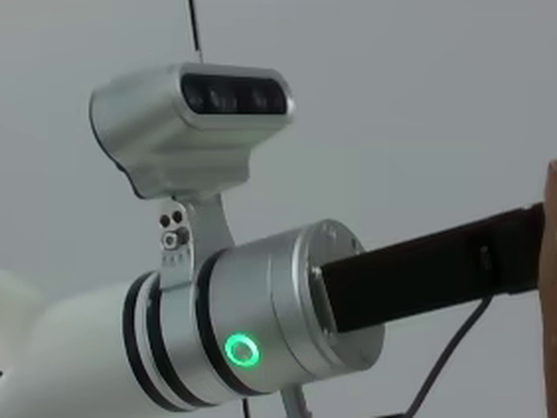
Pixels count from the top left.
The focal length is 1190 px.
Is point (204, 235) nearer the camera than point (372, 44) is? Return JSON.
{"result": true}

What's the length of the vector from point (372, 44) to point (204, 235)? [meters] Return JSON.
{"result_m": 0.354}

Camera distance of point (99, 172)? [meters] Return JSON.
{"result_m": 0.810}

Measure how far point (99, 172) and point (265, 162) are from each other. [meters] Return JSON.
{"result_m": 0.114}

